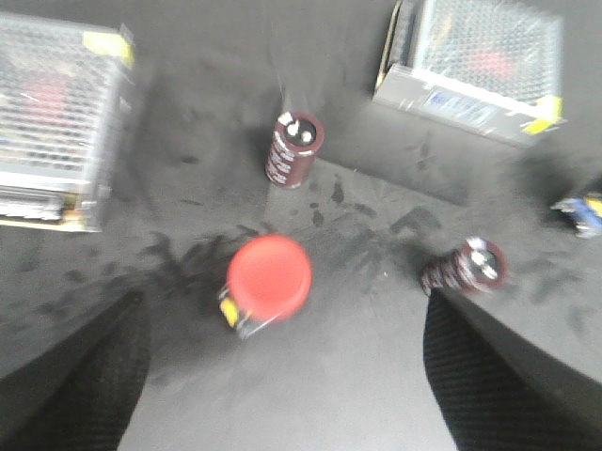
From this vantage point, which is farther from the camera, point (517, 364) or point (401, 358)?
point (401, 358)

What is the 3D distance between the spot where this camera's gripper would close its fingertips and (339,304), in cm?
18.1

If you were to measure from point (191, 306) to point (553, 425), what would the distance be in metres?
0.238

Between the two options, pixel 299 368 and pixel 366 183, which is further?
pixel 366 183

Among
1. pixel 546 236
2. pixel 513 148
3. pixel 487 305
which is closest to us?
pixel 487 305

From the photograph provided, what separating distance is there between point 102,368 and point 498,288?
11.49 inches

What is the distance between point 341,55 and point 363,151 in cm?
8.7

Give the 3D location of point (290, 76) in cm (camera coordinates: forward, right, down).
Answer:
(35.7, 0.0, -9.8)

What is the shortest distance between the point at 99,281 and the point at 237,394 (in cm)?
10.5

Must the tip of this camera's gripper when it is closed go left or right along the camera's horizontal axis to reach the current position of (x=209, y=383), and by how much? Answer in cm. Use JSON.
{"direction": "left", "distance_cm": 4.7}

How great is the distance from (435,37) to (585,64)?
6.67 inches

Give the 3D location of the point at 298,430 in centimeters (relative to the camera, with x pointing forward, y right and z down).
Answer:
(26.5, 0.4, 12.8)

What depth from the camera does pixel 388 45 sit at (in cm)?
37.2

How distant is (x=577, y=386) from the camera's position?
0.076m

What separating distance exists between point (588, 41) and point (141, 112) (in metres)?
0.395

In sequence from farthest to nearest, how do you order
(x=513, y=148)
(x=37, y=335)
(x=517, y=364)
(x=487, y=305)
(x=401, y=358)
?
1. (x=513, y=148)
2. (x=487, y=305)
3. (x=401, y=358)
4. (x=37, y=335)
5. (x=517, y=364)

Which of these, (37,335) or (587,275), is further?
(587,275)

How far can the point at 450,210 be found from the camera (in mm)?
333

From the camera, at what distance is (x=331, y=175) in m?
0.330

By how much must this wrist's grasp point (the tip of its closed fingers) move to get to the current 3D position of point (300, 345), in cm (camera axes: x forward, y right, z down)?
(16.2, 0.6, 5.6)

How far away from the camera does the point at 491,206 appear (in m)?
0.340

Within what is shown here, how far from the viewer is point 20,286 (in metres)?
0.270

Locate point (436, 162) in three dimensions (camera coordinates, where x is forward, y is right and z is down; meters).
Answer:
(0.348, 0.109, -0.032)

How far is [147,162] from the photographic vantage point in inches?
12.27

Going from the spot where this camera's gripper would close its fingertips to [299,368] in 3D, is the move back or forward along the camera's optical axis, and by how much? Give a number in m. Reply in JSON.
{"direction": "forward", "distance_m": 0.157}

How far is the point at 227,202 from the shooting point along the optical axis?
0.310m

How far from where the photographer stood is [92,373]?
7.9 cm
